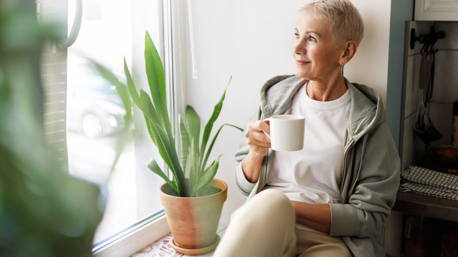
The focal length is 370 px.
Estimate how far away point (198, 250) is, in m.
1.785
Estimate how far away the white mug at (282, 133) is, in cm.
105.6
